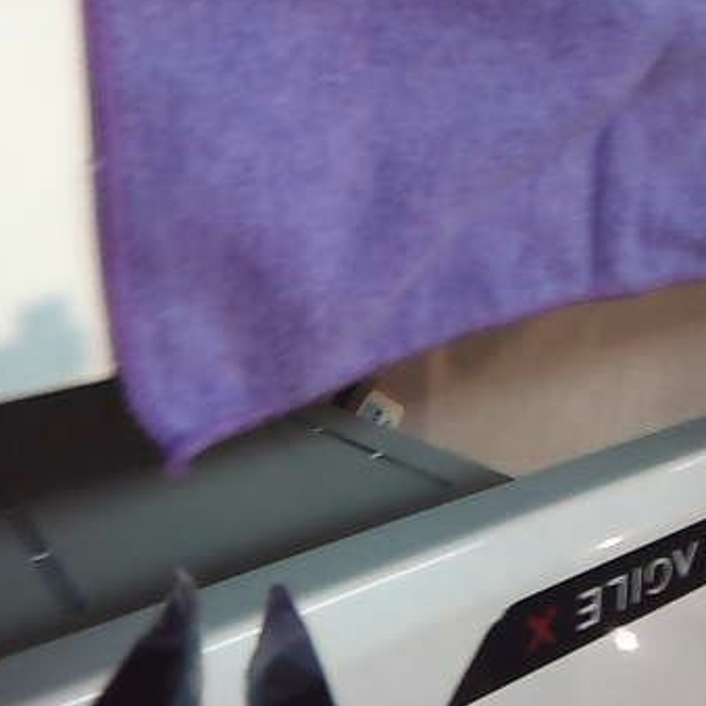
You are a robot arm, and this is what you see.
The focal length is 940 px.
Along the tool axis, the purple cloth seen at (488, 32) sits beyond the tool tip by 156 mm.
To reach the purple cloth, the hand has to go right.
